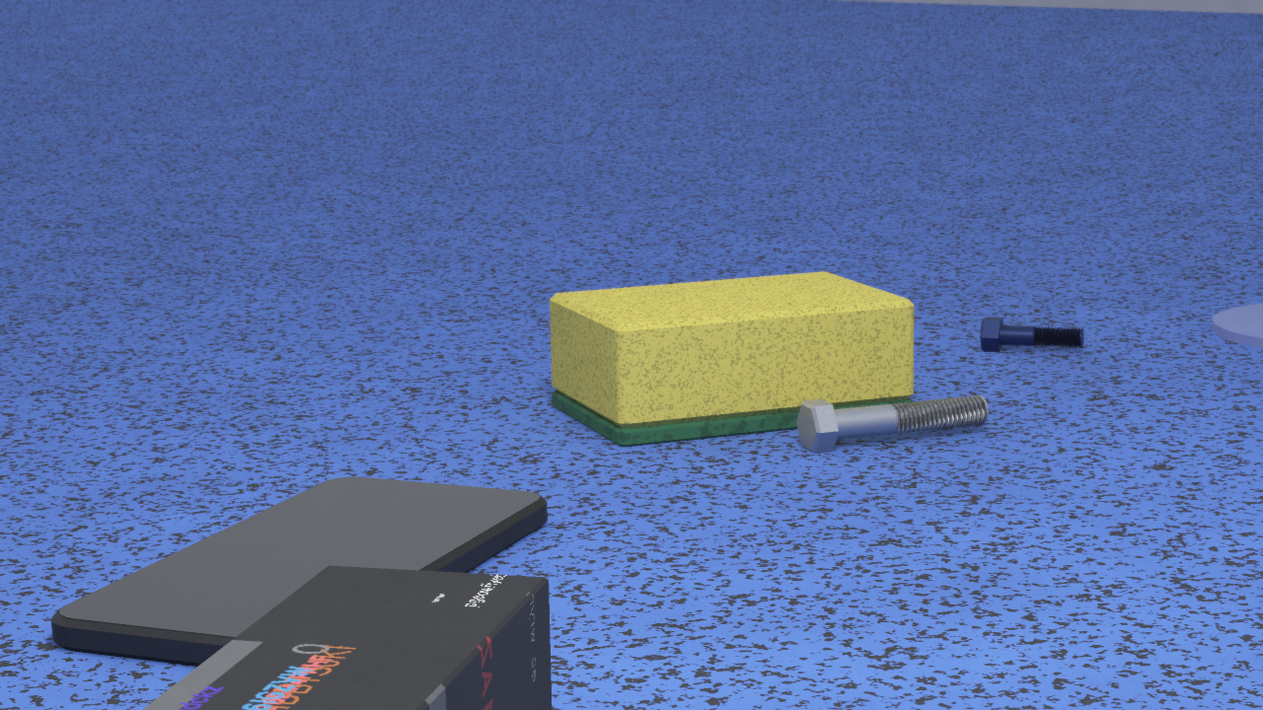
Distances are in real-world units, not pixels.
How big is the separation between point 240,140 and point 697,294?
984mm

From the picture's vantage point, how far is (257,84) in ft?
7.387

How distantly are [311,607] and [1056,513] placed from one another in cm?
27.7

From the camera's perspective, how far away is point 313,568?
2.027 feet

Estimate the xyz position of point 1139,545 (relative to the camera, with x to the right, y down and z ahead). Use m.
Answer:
(0.139, 0.052, 0.655)

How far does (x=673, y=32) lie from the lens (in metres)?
2.924

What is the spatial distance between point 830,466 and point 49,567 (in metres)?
0.242

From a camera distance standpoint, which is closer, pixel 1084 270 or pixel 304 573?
pixel 304 573

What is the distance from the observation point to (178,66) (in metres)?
2.495

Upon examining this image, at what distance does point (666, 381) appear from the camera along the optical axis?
2.559ft

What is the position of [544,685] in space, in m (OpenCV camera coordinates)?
(-0.018, 0.070, 0.506)

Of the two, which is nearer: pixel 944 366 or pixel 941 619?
pixel 941 619

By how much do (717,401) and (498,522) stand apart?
147 millimetres

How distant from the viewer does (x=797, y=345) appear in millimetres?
795

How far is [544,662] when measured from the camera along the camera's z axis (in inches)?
19.89

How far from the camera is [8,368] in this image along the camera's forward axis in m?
0.927

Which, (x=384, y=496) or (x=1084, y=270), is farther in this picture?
(x=1084, y=270)
